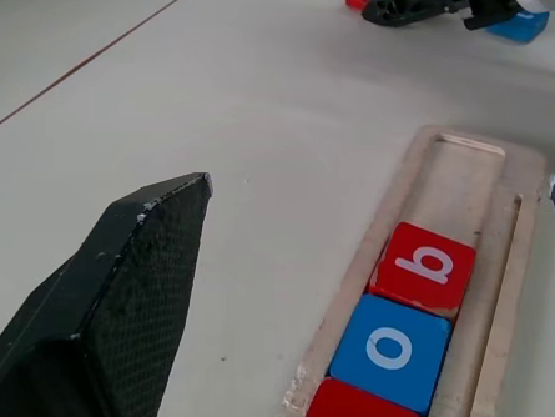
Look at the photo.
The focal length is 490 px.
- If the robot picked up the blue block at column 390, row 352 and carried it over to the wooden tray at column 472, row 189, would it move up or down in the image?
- Up
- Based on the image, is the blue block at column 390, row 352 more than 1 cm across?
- Yes
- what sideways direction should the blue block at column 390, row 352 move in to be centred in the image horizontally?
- Left
